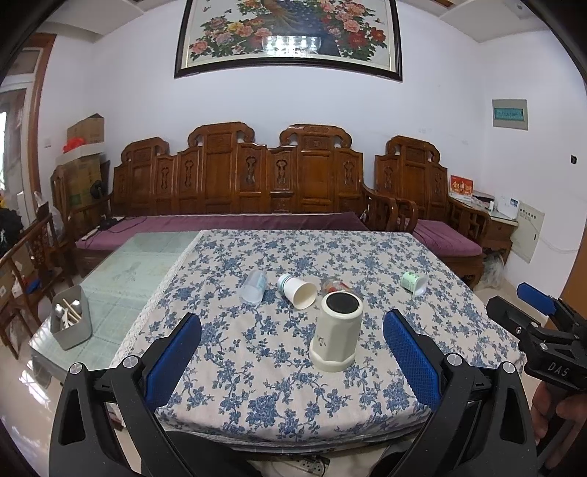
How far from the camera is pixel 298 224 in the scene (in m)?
1.39

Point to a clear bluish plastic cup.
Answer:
(253, 286)

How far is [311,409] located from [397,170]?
171.6cm

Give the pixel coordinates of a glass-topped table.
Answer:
[139,264]

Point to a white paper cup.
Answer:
[298,290]

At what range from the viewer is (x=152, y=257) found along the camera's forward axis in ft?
2.42

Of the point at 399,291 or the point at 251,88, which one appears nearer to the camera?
the point at 399,291

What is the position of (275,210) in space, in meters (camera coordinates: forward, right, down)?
(1.598, -0.127, -0.278)

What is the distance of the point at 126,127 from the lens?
137.1cm

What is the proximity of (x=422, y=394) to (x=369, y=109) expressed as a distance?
72.40 inches

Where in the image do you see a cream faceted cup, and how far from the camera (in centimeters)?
(338, 332), 32.9 centimeters

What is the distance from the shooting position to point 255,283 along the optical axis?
53.3 centimetres

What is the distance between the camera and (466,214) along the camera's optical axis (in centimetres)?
132.7

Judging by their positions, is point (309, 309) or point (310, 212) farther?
point (310, 212)

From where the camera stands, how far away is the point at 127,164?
4.805 ft

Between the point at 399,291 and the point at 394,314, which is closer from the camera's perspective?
the point at 394,314

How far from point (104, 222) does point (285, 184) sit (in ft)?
4.99

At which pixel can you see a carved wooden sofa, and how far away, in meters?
(239, 183), 1.556 meters

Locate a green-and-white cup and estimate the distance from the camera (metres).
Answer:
[414,283], 0.549 metres

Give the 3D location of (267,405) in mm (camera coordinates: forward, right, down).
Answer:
(304, -43, 256)

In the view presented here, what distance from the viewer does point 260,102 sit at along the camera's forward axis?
139.6 cm

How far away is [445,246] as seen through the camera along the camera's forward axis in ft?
3.62

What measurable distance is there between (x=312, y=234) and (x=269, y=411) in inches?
29.20
